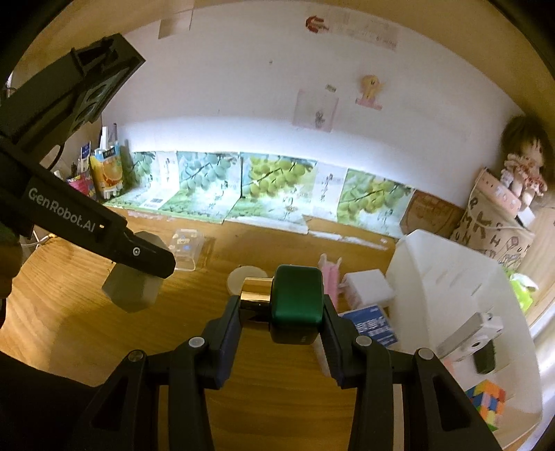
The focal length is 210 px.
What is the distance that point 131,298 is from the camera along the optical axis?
0.110m

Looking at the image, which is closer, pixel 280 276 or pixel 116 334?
pixel 280 276

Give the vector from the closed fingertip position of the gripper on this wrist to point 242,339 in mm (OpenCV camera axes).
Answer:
(-42, 65, 85)

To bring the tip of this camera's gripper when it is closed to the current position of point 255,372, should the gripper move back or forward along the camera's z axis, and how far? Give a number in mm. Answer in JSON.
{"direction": "forward", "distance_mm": 57}

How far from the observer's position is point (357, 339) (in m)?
0.076

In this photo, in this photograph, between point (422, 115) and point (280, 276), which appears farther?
point (422, 115)

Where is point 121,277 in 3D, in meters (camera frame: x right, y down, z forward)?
(-0.110, 0.022, 0.117)

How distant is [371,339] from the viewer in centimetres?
7.5

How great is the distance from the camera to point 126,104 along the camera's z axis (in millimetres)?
328

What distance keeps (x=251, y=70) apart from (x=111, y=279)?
0.386 m

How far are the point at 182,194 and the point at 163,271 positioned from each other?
0.380 m

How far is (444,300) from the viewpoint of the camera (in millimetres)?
277

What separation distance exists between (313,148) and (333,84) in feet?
0.431

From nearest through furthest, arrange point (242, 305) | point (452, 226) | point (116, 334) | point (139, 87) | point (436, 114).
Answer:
point (242, 305)
point (116, 334)
point (436, 114)
point (139, 87)
point (452, 226)

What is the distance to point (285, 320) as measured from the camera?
0.096 meters

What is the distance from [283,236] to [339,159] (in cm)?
18.3

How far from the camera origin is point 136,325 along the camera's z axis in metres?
0.199

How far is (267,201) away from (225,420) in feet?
1.309

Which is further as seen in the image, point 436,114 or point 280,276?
point 436,114

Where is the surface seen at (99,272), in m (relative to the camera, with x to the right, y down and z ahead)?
(-0.282, 0.042, 0.243)

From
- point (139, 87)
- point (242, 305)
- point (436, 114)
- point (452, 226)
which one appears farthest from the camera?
point (452, 226)

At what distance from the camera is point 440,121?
0.279 meters

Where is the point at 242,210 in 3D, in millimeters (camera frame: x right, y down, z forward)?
(-74, -67, 411)

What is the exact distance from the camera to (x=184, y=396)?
0.158 ft

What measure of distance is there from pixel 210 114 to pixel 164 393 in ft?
1.474

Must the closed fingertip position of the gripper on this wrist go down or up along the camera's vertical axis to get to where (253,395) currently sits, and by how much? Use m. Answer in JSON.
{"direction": "down", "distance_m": 0.106}

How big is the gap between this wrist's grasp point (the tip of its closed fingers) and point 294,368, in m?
0.112
